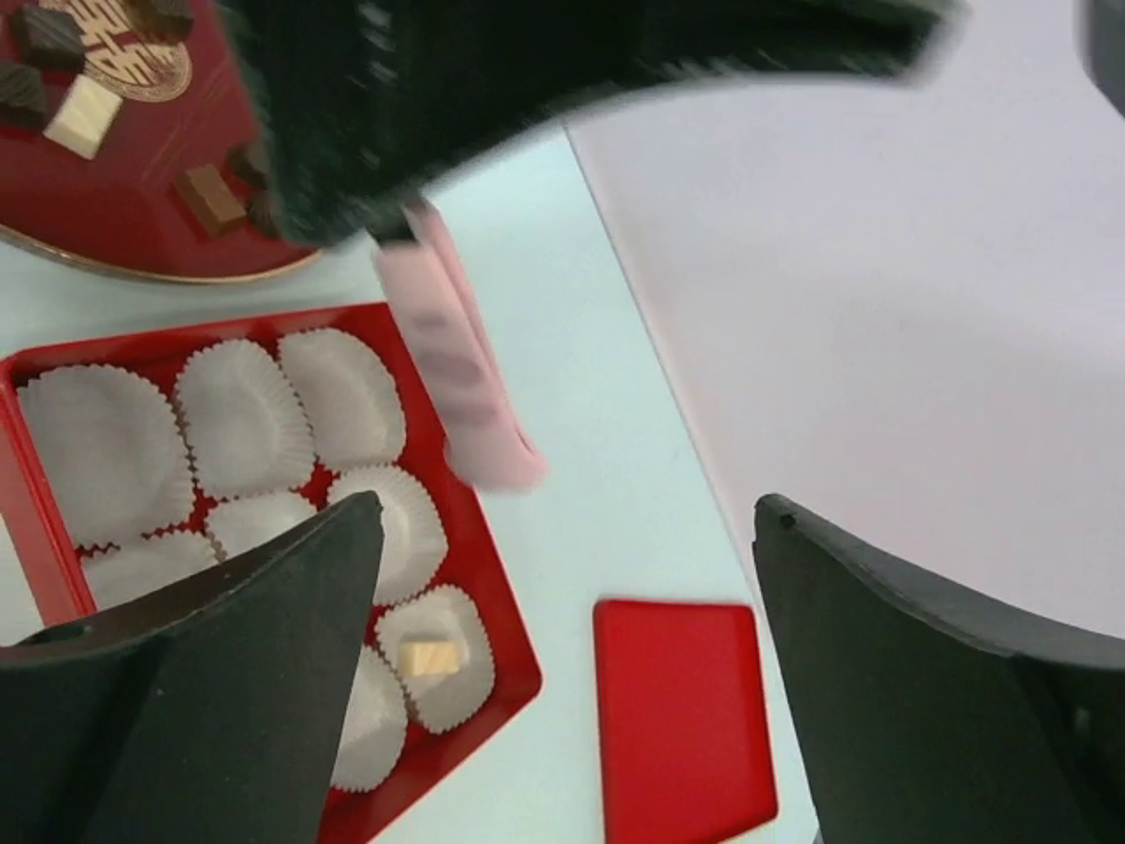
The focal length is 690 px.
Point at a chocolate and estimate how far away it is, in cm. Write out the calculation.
Position in the image: (201, 185)
Opposite edges: (193, 212), (228, 188)
Size in pixels = √((228 − 193)² + (212 − 188)²) = 42 px
Physical size ≈ 2.3 cm
Distance from the camera = focal length × physical size / size in pixels = 690 × 2.3 / 42 = 37.8 cm
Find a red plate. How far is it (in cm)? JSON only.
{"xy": [108, 211], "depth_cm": 34.6}
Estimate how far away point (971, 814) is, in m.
0.071
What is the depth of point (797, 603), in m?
0.119
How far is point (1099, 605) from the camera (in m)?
0.583
